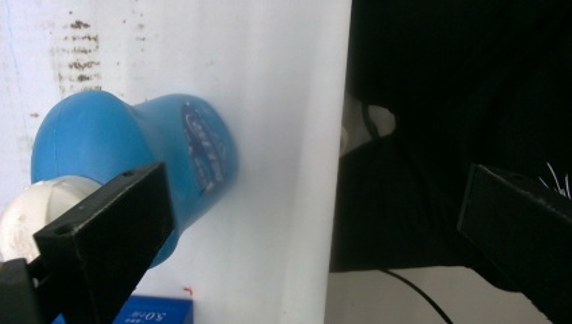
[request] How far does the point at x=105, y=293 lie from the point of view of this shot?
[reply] 2.5 inches
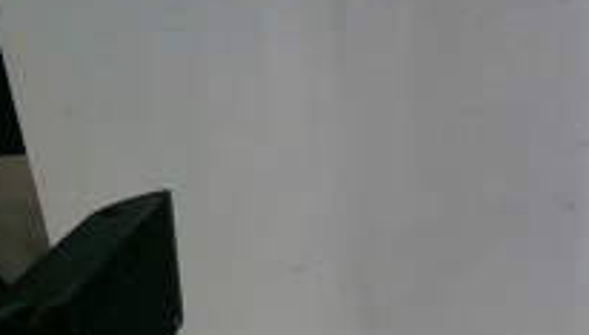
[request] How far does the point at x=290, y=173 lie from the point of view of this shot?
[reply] 10.0 inches
